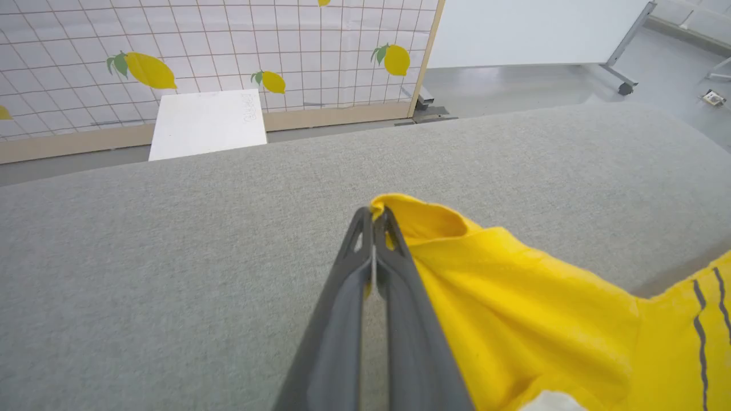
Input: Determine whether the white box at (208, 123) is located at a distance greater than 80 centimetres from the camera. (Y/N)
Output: N.
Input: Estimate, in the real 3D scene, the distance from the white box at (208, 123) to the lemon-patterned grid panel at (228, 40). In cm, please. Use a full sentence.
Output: distance from the white box at (208, 123) to the lemon-patterned grid panel at (228, 40) is roughly 18.5 centimetres
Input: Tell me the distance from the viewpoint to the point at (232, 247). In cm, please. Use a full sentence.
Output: In camera coordinates, the point at (232, 247) has a depth of 19.7 centimetres.
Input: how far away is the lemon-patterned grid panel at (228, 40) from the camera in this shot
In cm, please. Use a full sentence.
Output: The camera depth at the lemon-patterned grid panel at (228, 40) is 59.4 centimetres.
